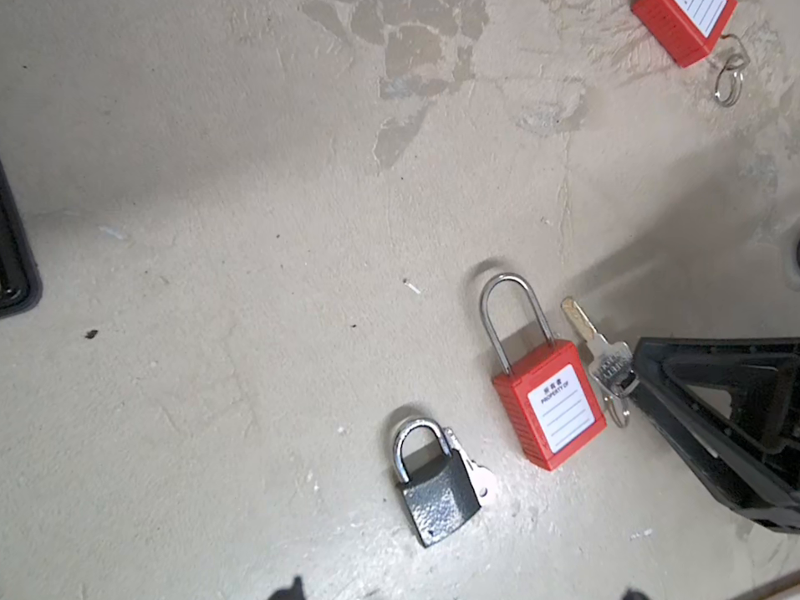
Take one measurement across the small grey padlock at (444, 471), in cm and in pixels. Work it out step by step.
Actual size ≈ 3.1 cm
Opposite edges: (403, 488), (467, 463)
Size in pixels = √((467 - 403)² + (488 - 463)²) = 69 px
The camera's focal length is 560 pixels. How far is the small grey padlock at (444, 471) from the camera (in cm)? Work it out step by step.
Distance = focal length × actual size / size in pixels = 560 × 3.1 / 69 = 25.2 cm
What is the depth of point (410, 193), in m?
0.256
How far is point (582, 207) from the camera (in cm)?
29.4
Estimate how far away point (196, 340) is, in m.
0.220
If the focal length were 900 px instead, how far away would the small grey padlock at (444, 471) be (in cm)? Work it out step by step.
Distance = focal length × actual size / size in pixels = 900 × 3.1 / 69 = 40.4 cm
